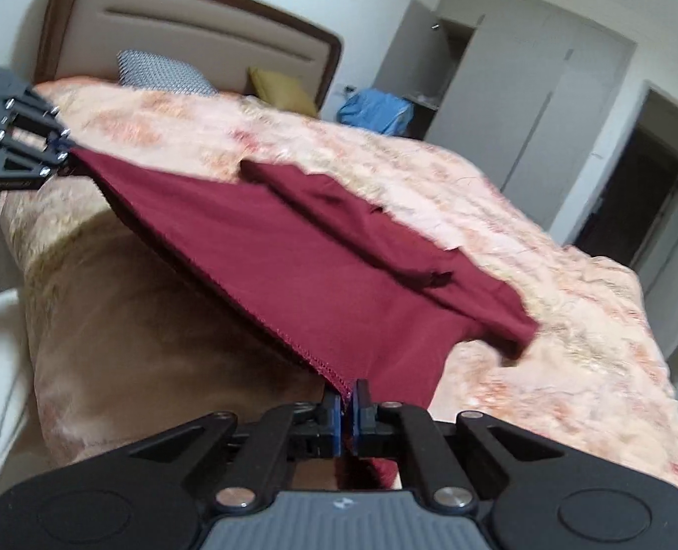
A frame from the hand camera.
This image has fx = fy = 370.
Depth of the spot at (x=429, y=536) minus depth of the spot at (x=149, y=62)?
-43.3in.
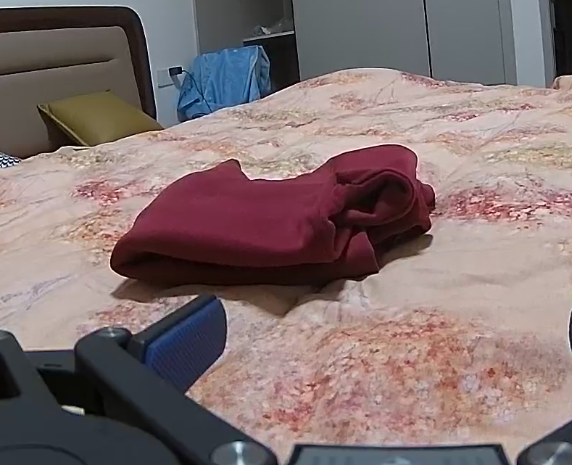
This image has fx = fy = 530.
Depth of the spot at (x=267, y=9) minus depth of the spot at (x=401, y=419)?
134.2in.
